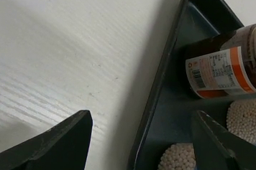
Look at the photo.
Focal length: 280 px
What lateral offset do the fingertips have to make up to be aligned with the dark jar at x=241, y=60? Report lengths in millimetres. 82 millimetres to the right or so.
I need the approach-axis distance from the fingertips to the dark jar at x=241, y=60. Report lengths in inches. Around 3.3 inches to go.
